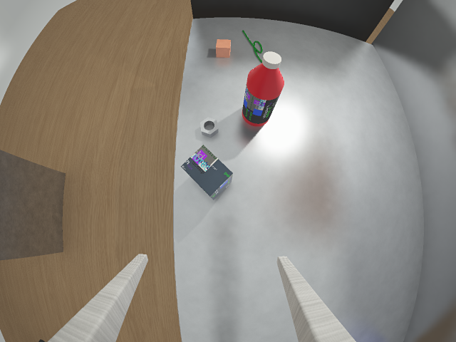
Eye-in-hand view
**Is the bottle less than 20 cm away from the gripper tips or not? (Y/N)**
N

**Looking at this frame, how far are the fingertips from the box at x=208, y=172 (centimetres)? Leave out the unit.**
21.8

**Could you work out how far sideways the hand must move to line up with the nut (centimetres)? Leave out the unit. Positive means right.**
-3.0

